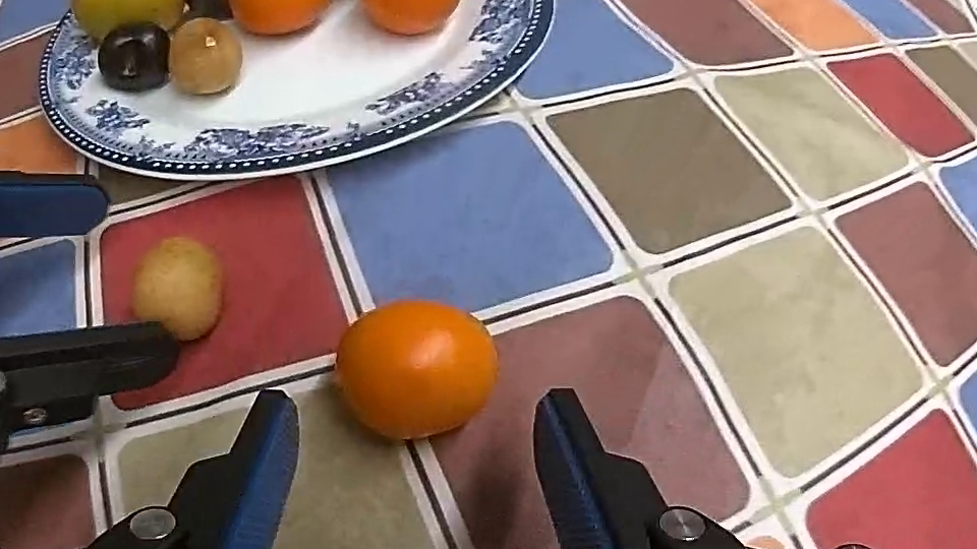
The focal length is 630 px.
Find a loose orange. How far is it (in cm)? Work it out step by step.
Pixel: (416, 367)
Endpoints: (339, 392), (495, 344)
Size in the image = √((495 - 339)² + (392 - 344)²) = 163 px
Physical size ≈ 3.5 cm
Distance from the camera = focal length × physical size / size in the image = 630 × 3.5 / 163 = 13.5 cm
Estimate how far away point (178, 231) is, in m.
0.18
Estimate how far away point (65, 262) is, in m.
0.17
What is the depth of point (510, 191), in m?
0.19
